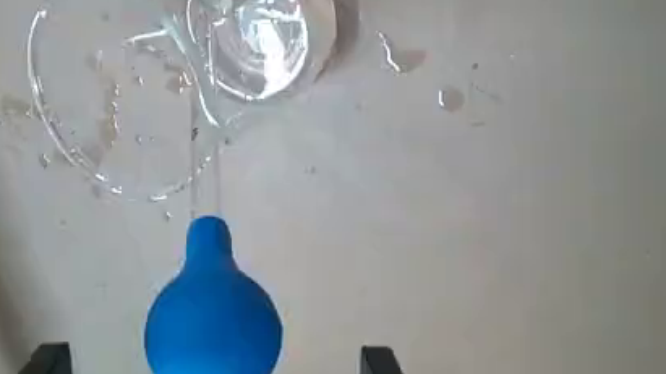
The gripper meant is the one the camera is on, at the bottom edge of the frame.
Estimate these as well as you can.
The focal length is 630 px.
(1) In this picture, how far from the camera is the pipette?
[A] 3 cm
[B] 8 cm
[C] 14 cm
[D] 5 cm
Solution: [C]
